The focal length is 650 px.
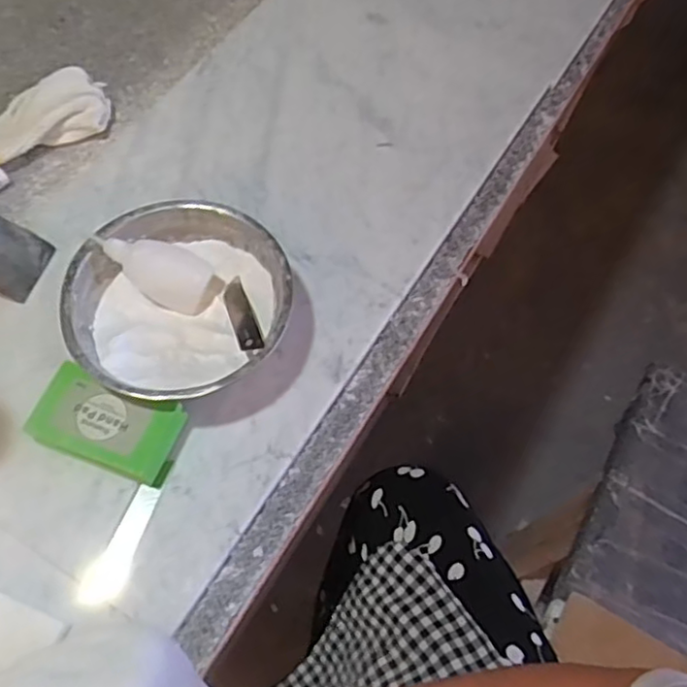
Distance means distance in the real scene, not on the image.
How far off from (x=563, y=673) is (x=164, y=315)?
0.359 m

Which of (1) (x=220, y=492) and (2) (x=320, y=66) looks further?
(2) (x=320, y=66)

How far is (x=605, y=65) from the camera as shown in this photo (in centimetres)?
153.9

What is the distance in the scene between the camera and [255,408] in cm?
49.3

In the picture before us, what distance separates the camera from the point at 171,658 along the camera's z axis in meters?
0.266

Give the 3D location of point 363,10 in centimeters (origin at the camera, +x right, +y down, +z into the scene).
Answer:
(2.1, -34.6, 69.3)

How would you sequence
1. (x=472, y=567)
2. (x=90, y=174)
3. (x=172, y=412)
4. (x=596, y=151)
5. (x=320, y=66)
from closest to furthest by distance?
(x=172, y=412)
(x=472, y=567)
(x=90, y=174)
(x=320, y=66)
(x=596, y=151)

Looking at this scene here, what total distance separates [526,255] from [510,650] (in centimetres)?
104.9

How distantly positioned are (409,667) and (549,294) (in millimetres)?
1062

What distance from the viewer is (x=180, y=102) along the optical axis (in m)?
0.622

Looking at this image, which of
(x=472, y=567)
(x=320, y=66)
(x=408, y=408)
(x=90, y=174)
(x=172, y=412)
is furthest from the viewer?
(x=408, y=408)

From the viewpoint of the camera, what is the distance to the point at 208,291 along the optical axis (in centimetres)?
51.3

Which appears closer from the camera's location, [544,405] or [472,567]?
[472,567]

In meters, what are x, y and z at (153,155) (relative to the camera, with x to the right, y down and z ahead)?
(-0.171, -0.169, 0.598)

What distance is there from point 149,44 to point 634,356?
108.8 cm

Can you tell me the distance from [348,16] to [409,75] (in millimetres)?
104

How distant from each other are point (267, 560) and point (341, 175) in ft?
1.101

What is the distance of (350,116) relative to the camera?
2.053 feet

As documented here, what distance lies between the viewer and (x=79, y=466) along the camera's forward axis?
0.467m

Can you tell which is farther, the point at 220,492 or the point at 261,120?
the point at 261,120

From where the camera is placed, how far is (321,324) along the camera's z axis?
529mm

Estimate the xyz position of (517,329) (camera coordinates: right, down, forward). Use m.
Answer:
(0.372, -0.030, 1.395)

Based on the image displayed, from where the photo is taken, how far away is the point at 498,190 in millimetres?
608
